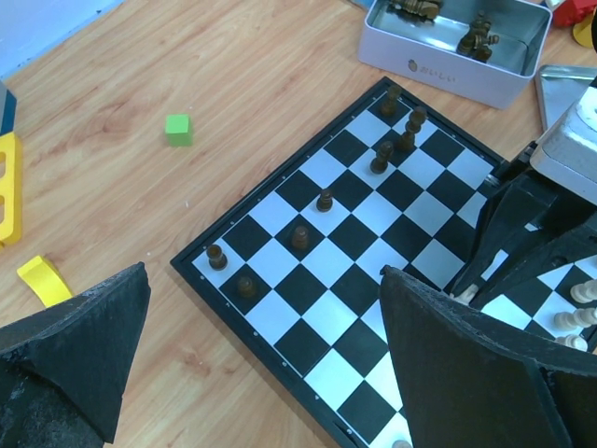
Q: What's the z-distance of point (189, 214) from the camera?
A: 412 mm
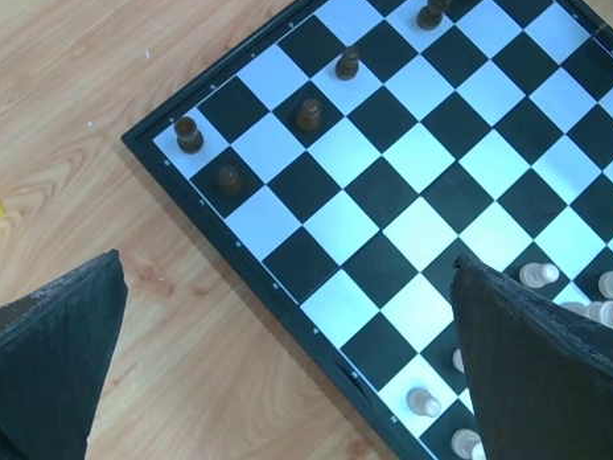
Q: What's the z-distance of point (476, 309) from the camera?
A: 132 mm
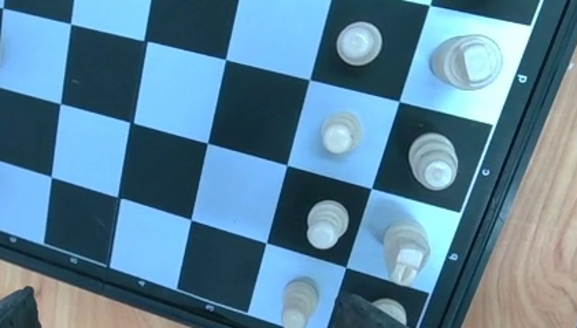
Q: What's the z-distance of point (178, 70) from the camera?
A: 253 mm
